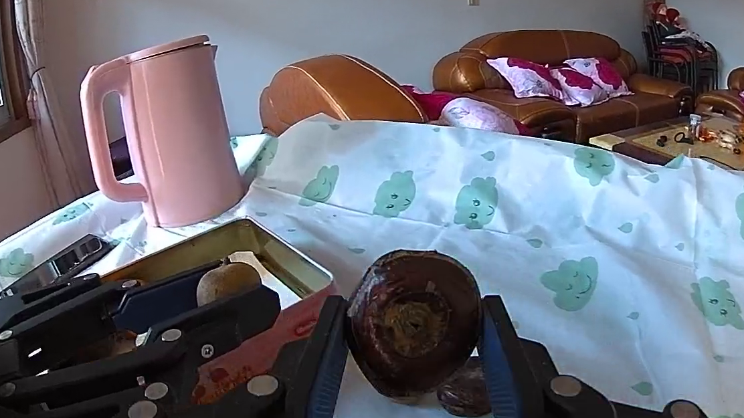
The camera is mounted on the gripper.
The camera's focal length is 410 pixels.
The breadth of the dark brown fruit is about four centimetres.
The depth of the dark brown fruit is ten centimetres.
